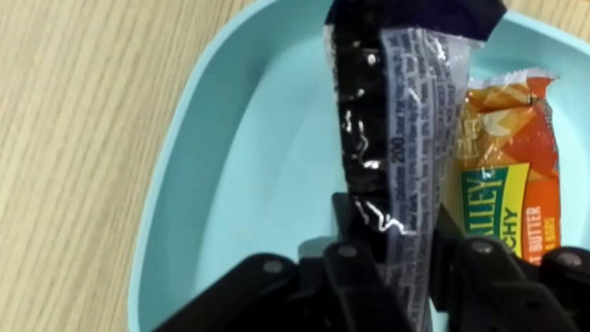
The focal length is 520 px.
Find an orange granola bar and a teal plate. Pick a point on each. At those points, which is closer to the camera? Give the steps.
Orange granola bar: pixel (508, 170), depth ~ 19.1 cm
Teal plate: pixel (263, 148), depth ~ 21.9 cm
Depths: 19.1 < 21.9
Closer to the camera: orange granola bar
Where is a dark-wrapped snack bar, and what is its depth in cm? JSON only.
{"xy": [409, 112], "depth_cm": 14.2}
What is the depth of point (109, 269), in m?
0.221
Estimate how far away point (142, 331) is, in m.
0.189
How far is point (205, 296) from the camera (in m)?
0.111
